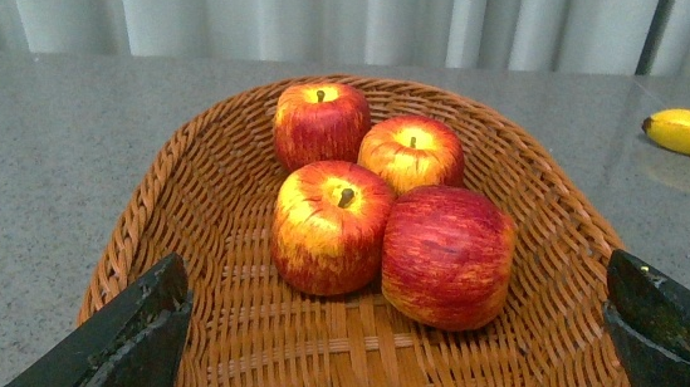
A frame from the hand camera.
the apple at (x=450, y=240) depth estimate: 22.5 centimetres
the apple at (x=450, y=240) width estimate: 5.9 centimetres
